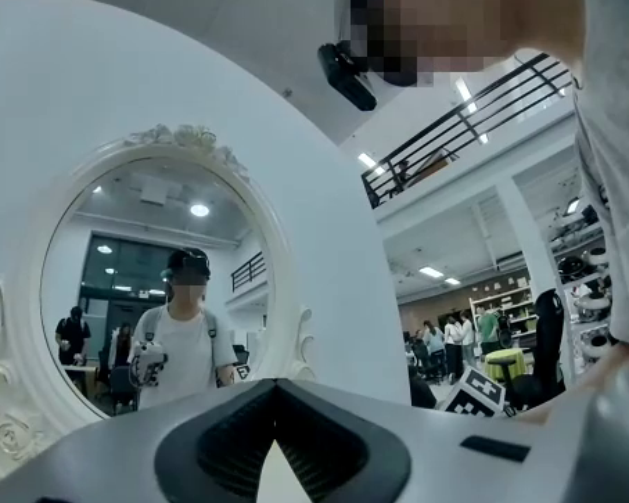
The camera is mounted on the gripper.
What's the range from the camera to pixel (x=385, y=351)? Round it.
Approx. 0.7 meters

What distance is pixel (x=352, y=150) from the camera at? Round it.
Approx. 4.6 meters

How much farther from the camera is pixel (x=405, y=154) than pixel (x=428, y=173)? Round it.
Approx. 0.5 meters

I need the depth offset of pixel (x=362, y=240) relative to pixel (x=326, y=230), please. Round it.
Approx. 0.2 meters

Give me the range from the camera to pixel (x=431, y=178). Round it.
Approx. 2.6 meters

